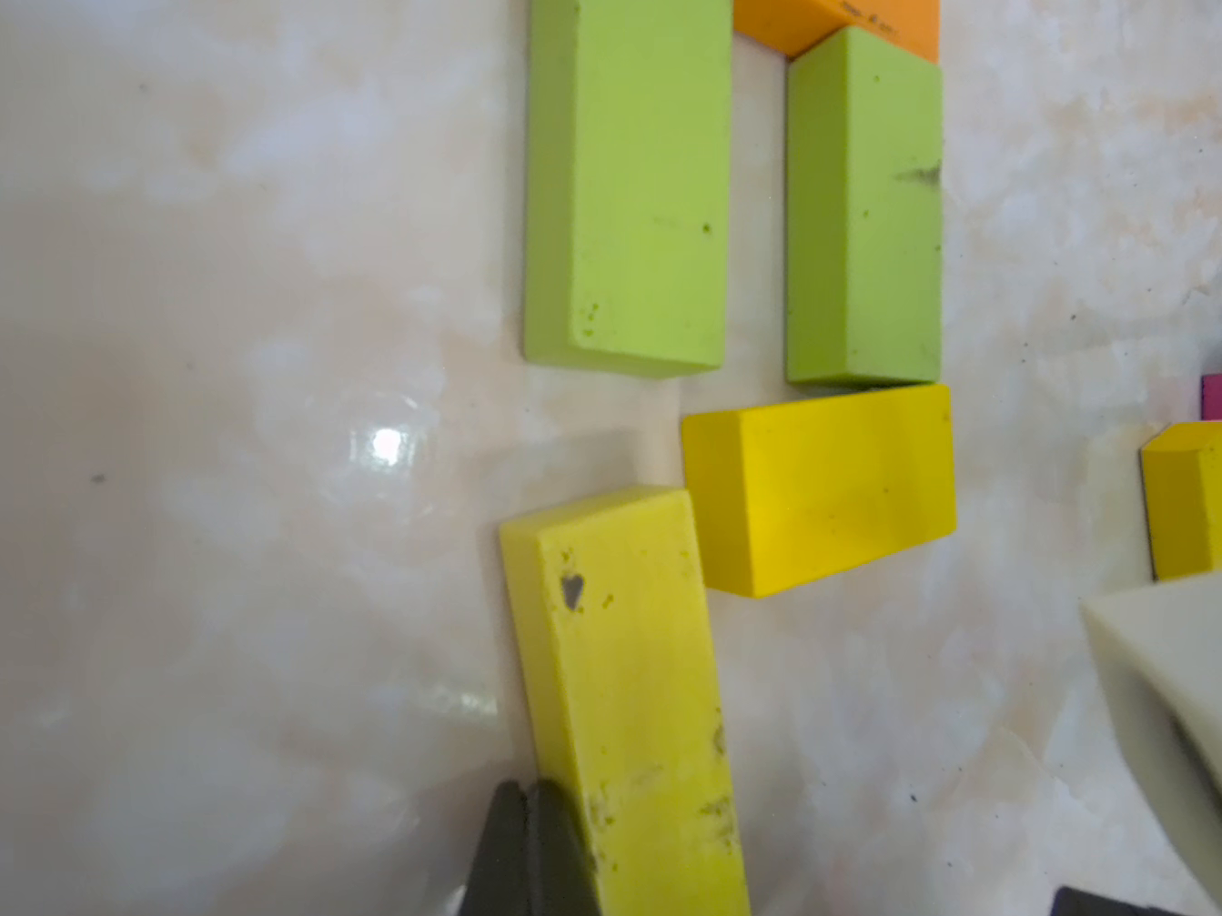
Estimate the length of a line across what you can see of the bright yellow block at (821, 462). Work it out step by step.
Actual span ≈ 3.0 cm
Edge pixels: (812, 400), (837, 573)
Apparent span = √((837 − 812)² + (573 − 400)²) = 175 px
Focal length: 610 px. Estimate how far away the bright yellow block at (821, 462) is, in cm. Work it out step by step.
Distance = focal length × actual span / apparent span = 610 × 3.0 / 175 = 10.5 cm
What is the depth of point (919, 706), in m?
0.148
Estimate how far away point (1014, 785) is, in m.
0.169
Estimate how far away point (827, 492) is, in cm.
11.0
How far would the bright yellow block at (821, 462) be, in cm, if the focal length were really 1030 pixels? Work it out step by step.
Distance = focal length × actual span / apparent span = 1030 × 3.0 / 175 = 17.7 cm
